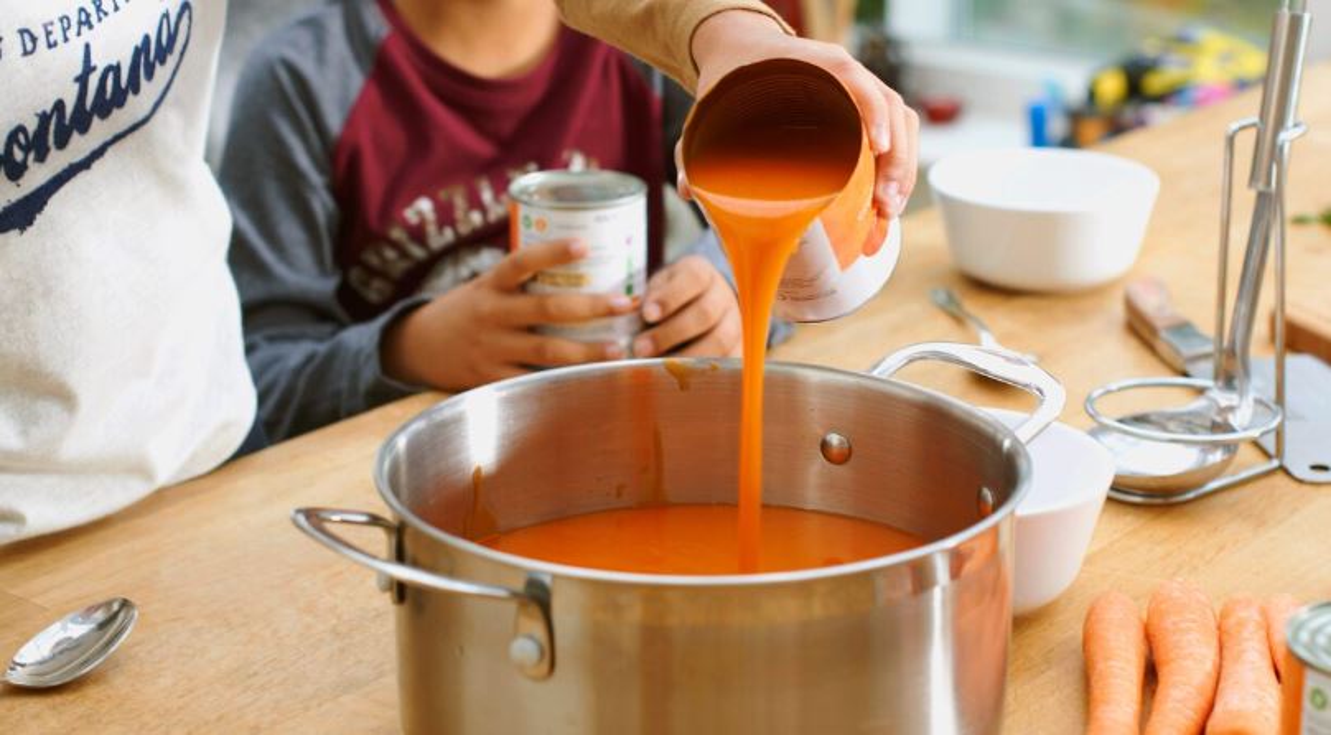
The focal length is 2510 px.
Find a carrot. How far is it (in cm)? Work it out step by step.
Pixel: (1277, 627)
Edges: (1280, 595), (1280, 679)
Size in pixels = 679 - 595 = 84 px
Actual size ≈ 3.8 cm
Distance = focal length * actual size / size in pixels = 2510 * 3.8 / 84 = 113.5 cm
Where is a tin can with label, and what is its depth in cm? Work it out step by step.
Pixel: (602, 233)
Edges: (559, 172), (628, 353)
Size in pixels = sqrt((628 - 559)^2 + (353 - 172)^2) = 194 px
Actual size ≈ 10.6 cm
Distance = focal length * actual size / size in pixels = 2510 * 10.6 / 194 = 137.1 cm
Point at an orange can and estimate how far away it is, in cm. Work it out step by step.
Pixel: (845, 221)
Edges: (756, 63), (862, 304)
Size in pixels = sqrt((862 - 756)^2 + (304 - 63)^2) = 263 px
Actual size ≈ 12.1 cm
Distance = focal length * actual size / size in pixels = 2510 * 12.1 / 263 = 115.5 cm
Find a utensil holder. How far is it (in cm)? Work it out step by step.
Pixel: (1260, 407)
Edges: (1181, 500), (1287, 127)
Size in pixels = sqrt((1287 - 1181)^2 + (500 - 127)^2) = 388 px
Actual size ≈ 20.3 cm
Distance = focal length * actual size / size in pixels = 2510 * 20.3 / 388 = 131.3 cm
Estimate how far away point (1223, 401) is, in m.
1.347
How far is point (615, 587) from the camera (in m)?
0.940
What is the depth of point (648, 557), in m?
1.144
